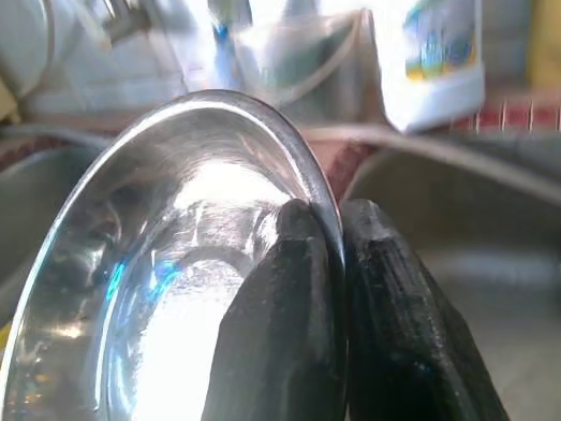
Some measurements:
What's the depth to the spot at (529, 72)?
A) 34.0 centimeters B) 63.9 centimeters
A
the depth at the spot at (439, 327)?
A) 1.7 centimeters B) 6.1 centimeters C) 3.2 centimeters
B
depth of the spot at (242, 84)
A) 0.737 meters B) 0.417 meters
B
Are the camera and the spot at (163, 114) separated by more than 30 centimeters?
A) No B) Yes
A
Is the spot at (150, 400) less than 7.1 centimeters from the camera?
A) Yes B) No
B
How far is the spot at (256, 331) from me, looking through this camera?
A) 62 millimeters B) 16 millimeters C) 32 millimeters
A
